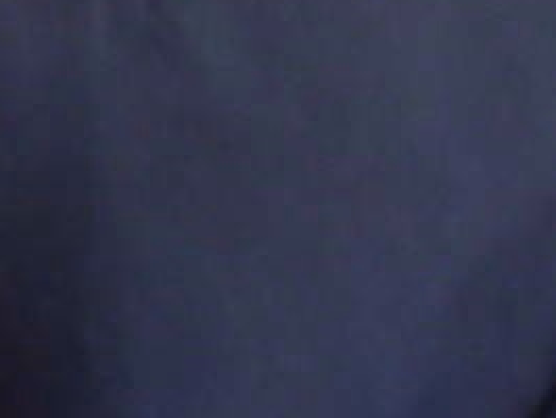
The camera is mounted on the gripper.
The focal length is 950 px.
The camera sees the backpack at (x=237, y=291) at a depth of 5.8 inches.
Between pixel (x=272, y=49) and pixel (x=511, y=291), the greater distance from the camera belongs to pixel (x=511, y=291).
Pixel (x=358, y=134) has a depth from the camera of 7.0 inches.
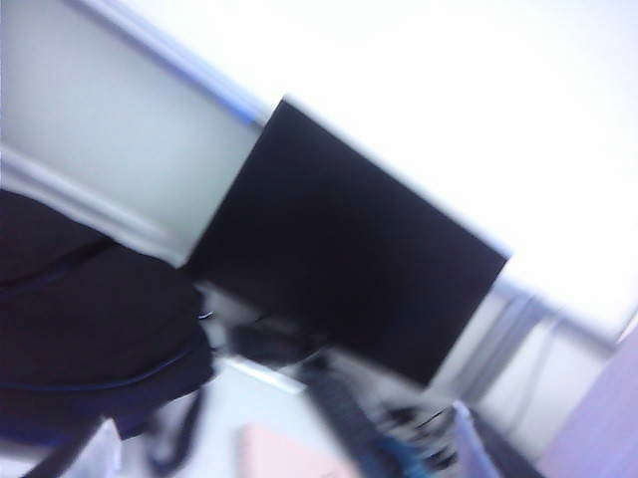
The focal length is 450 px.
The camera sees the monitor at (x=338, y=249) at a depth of 30.5 inches.
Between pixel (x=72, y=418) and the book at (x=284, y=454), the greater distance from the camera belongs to the book at (x=284, y=454).
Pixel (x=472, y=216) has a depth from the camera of 36.5 inches.
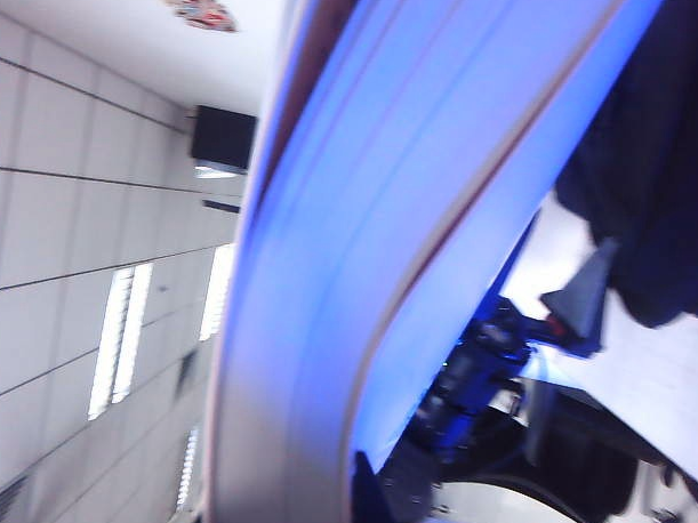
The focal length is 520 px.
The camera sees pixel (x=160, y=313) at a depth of 166.3 inches.
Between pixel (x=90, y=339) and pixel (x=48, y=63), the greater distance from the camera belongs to pixel (x=90, y=339).
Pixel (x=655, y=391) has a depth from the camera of 17.8 inches.
